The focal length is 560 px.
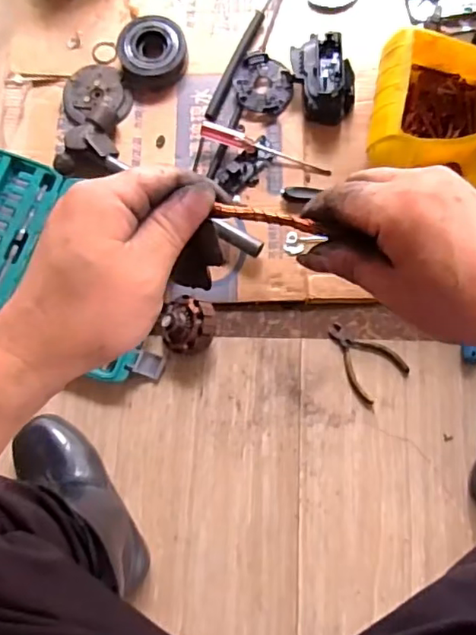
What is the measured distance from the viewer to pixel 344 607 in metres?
0.733

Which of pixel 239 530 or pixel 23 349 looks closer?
pixel 23 349

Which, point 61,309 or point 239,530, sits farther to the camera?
point 239,530

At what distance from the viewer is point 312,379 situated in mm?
788

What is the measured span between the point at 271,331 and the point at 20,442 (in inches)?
13.85

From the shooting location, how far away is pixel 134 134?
87.3 centimetres

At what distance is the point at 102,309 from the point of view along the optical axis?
0.835 ft

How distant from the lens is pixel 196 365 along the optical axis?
0.802 metres

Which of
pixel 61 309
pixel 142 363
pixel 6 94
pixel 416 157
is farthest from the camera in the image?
pixel 6 94

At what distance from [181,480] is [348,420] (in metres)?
0.239

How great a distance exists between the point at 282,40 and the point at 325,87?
147 mm

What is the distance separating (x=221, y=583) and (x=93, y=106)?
704 mm

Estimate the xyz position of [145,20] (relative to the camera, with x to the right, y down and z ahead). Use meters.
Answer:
(-0.143, -0.465, 0.869)

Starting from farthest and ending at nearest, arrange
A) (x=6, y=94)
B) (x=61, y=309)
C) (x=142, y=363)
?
1. (x=6, y=94)
2. (x=142, y=363)
3. (x=61, y=309)

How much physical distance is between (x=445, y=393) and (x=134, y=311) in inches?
24.44

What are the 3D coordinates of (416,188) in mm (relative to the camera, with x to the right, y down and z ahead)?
(81, -58, 245)

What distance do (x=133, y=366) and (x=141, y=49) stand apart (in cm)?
49.2

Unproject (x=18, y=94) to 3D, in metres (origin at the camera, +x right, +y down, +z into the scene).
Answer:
(-0.343, -0.353, 0.902)

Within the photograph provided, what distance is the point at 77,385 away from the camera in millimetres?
813

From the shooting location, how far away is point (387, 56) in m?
0.751

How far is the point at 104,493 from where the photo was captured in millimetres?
721

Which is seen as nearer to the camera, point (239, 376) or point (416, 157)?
point (416, 157)

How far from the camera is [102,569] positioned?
61.2cm
